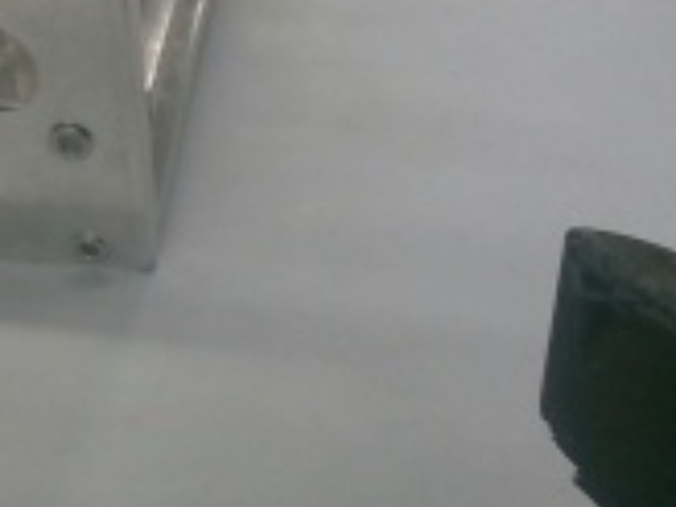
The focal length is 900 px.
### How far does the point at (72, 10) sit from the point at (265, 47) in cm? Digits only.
11.6

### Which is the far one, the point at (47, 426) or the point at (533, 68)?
point at (533, 68)

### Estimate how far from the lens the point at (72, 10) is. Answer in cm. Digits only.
14.9

